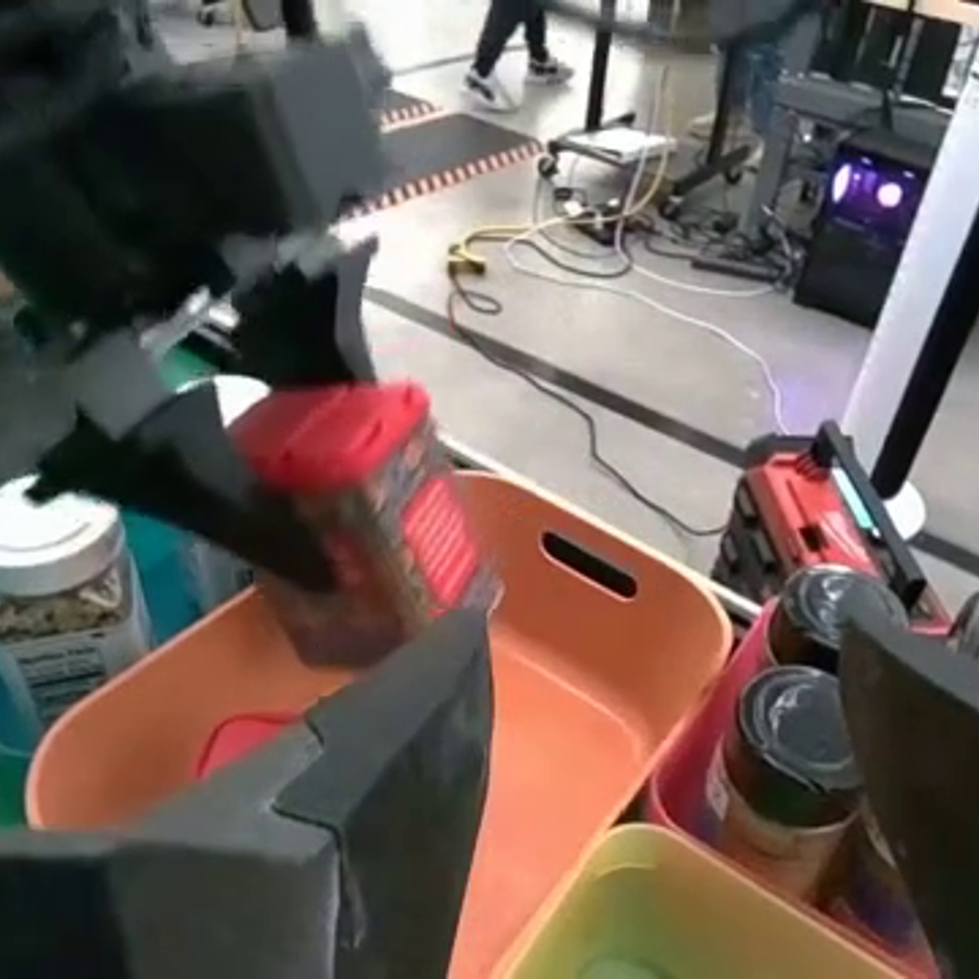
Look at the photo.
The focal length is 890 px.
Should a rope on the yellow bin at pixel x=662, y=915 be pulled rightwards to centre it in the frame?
no
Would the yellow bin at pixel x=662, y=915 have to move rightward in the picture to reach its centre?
no
